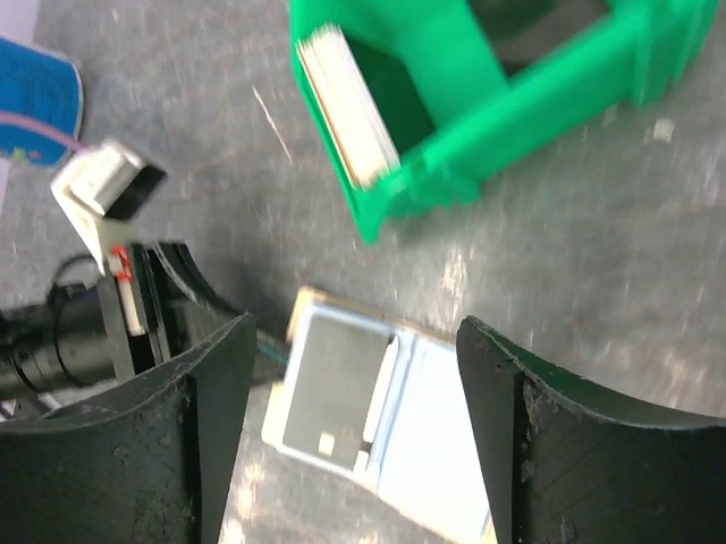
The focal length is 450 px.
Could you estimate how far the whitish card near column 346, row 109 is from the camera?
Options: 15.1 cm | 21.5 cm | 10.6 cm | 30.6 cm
21.5 cm
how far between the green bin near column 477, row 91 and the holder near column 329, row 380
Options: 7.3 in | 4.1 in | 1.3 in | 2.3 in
7.3 in
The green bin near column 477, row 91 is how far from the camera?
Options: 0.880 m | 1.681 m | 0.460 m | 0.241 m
0.241 m
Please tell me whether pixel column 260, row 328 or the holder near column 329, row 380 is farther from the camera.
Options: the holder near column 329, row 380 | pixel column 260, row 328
pixel column 260, row 328
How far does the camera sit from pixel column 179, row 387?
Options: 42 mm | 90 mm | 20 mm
90 mm
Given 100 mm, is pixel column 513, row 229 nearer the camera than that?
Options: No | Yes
No
